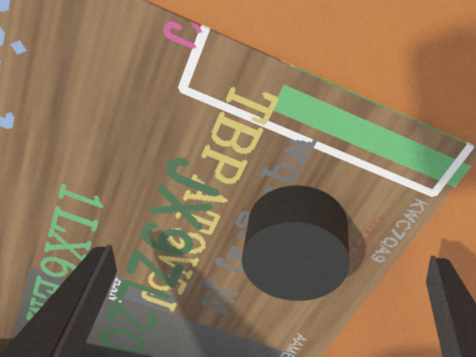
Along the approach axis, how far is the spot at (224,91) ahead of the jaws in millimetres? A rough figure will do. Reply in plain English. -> Moving straight along its axis, the tool tip reaches the level of the spot at (224,91) after 18mm.
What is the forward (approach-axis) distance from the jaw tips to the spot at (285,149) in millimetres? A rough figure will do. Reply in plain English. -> Ignoring sideways offset, the spot at (285,149) is ahead of the fingertips along the gripper's pointing direction by 19mm.
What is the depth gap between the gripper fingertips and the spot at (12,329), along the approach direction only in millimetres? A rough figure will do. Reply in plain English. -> Counting only the direction the gripper points, the spot at (12,329) is ahead of the jaw tips by 24mm.
